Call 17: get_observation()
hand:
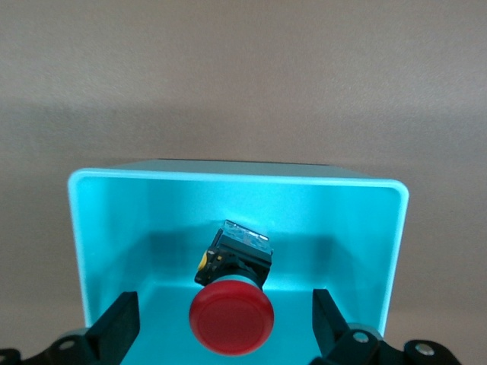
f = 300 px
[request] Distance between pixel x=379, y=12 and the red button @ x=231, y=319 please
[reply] 18.5 centimetres
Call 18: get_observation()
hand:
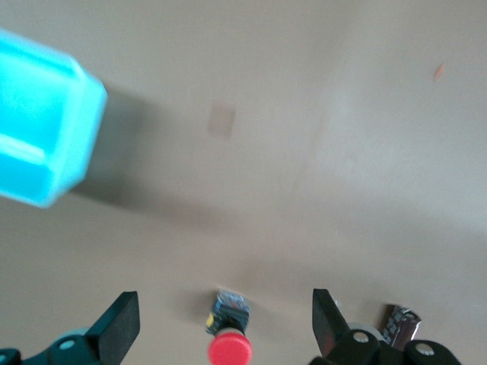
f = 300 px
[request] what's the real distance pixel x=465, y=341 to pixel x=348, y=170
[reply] 27.9 centimetres
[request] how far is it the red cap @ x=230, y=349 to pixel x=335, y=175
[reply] 19.6 centimetres
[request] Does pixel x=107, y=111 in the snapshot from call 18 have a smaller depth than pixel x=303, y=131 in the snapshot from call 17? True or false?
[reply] false
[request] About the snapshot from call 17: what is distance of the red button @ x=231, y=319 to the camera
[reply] 12.7 centimetres
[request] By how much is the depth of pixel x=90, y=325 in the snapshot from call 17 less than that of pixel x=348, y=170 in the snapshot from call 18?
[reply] 17.4 centimetres
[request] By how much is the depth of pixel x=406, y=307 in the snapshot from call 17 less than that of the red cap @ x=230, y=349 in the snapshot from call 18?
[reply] 3.6 centimetres
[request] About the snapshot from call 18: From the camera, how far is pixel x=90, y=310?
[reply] 31.4 centimetres
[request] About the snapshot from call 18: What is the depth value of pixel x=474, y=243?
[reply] 34.5 centimetres
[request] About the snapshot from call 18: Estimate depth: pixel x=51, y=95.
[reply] 26.8 centimetres
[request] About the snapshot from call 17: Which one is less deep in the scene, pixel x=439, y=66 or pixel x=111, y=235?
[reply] pixel x=111, y=235
